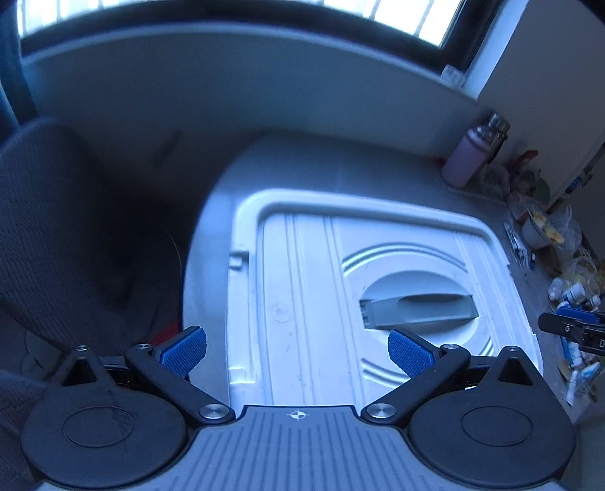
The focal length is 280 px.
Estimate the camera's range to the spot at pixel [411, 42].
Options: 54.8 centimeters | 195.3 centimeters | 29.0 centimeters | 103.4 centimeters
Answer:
54.8 centimeters
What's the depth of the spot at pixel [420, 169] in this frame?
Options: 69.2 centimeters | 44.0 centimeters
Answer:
69.2 centimeters
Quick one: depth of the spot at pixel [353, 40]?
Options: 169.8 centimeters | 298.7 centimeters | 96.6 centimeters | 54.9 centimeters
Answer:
54.9 centimeters
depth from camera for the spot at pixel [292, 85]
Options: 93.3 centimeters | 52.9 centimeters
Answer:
52.9 centimeters
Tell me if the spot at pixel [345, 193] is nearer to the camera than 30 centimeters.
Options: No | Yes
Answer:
No
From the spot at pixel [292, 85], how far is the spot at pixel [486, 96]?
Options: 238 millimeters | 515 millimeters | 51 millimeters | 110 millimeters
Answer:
515 millimeters
